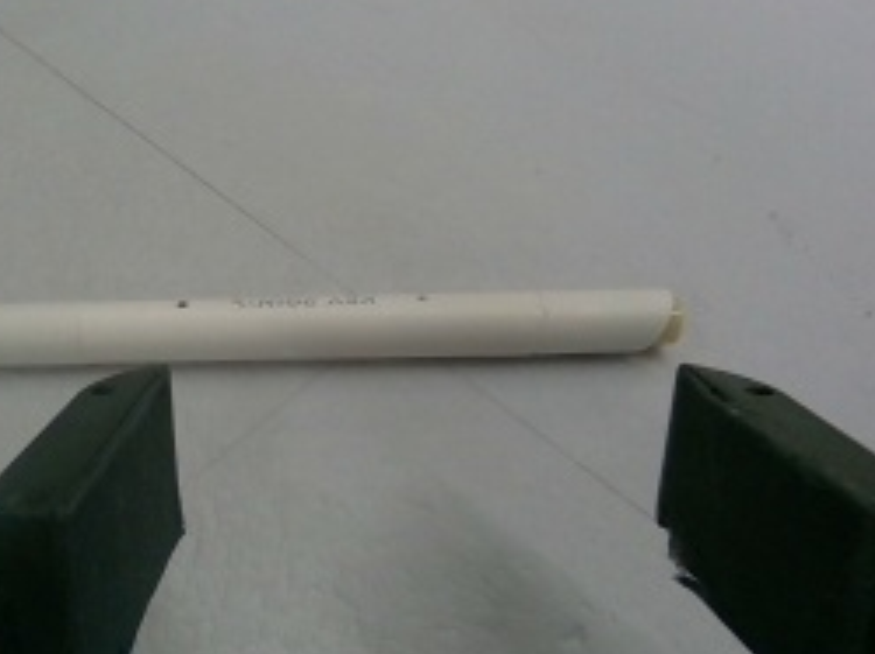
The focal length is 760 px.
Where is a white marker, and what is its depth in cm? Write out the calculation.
Position in the image: (624, 320)
Edges: (310, 295), (312, 358)
Apparent size = √((312 - 310)² + (358 - 295)²) = 63 px
Actual size ≈ 1.3 cm
Distance = focal length × actual size / apparent size = 760 × 1.3 / 63 = 15.7 cm
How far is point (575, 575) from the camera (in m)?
0.13
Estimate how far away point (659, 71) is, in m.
0.21
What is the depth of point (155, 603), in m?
0.13
